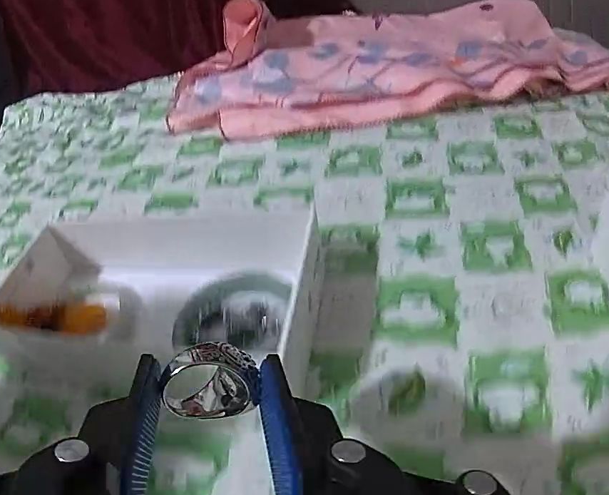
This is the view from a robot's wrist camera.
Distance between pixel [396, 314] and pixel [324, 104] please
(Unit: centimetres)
approx 23.0 cm

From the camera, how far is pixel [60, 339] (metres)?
Roughly 0.180 m.

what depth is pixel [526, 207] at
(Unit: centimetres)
Approximately 26.5 cm.

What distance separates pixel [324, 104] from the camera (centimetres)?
Maybe 38.2 cm.

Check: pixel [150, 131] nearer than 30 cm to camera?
No.

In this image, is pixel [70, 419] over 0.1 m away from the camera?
Yes.

